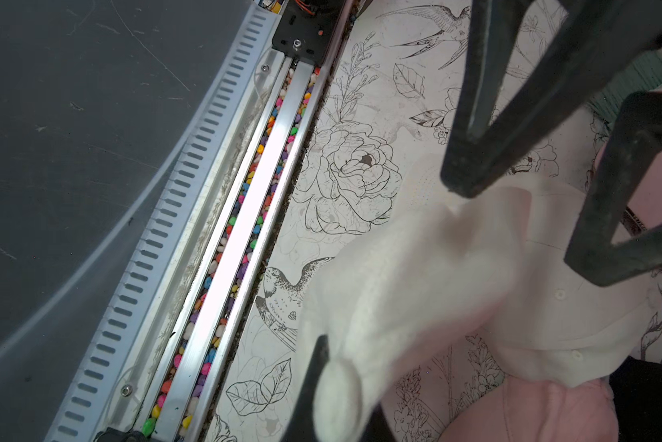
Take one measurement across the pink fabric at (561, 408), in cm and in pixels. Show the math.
Actual span ~ 14.1 cm
Opposite edges: (467, 408), (613, 408)
Apparent span = 613 - 467 = 146 px
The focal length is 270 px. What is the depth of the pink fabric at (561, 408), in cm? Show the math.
Distance from the camera = focal length * actual span / apparent span = 270 * 14.1 / 146 = 26.1 cm
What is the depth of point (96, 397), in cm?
25.5
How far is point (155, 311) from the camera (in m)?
0.275
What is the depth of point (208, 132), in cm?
32.4
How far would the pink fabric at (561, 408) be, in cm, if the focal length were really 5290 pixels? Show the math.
Distance from the camera = focal length * actual span / apparent span = 5290 * 14.1 / 146 = 510.9 cm
